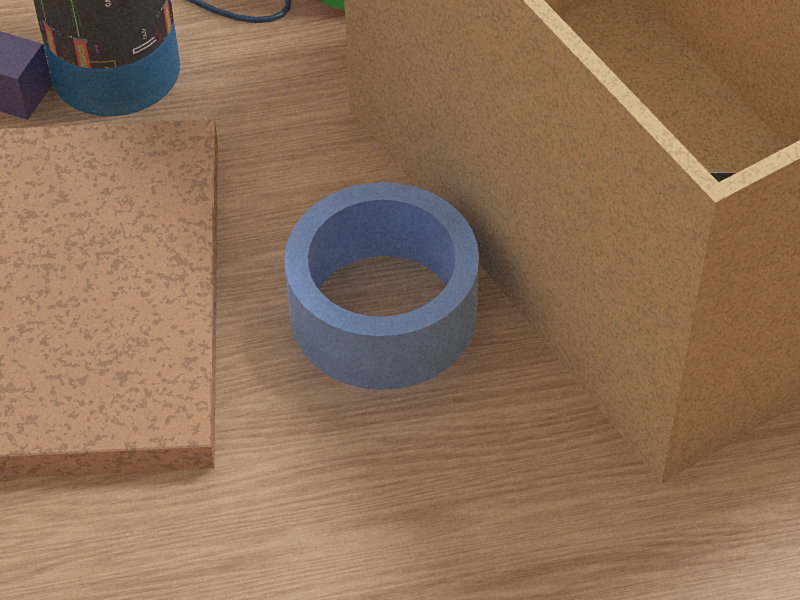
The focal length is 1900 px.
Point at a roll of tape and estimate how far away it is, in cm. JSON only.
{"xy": [374, 234], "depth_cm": 102.1}
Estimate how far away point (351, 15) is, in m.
1.03
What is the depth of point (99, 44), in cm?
105.2
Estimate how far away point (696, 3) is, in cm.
109.4
